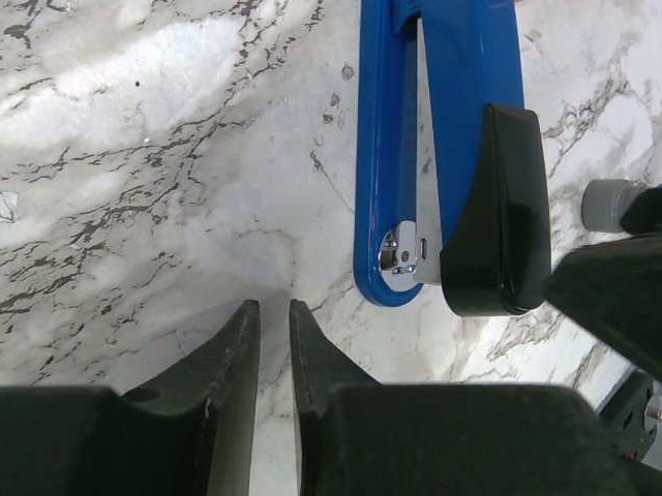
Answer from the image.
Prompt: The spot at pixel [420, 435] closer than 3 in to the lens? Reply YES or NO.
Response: YES.

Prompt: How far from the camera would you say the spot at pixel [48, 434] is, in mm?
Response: 30 mm.

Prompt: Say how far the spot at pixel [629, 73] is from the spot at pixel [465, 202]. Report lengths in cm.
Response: 23.8 cm.

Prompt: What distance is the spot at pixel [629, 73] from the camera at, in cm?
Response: 30.0 cm.

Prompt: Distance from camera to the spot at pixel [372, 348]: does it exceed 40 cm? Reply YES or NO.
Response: NO.

